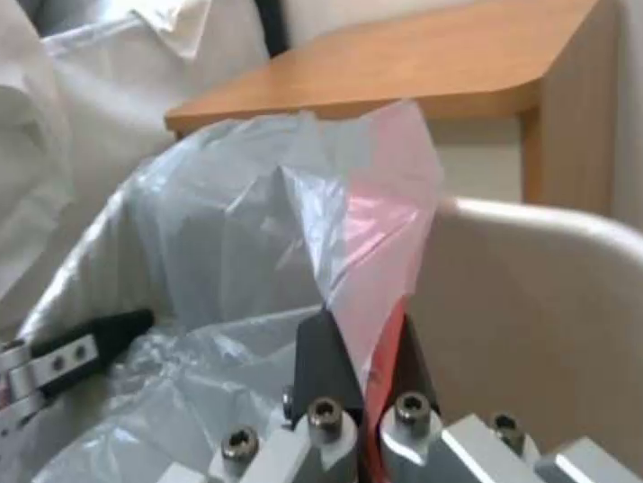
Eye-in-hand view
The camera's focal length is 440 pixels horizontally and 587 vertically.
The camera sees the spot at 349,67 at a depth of 42.1 cm.
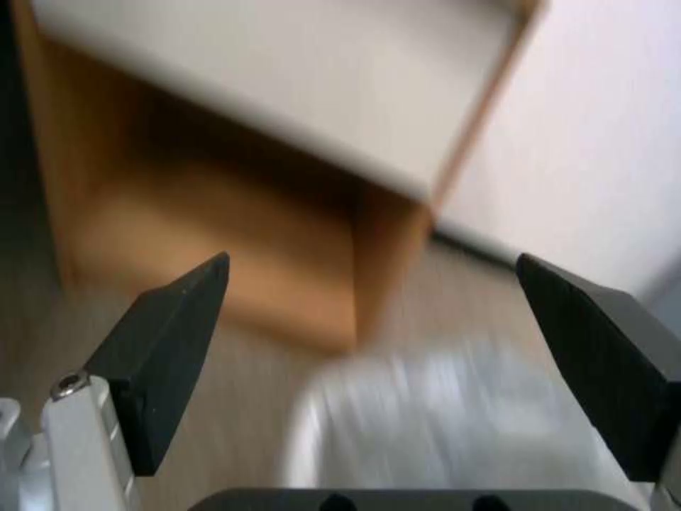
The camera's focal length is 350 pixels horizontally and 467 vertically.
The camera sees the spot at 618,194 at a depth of 73.3 cm.
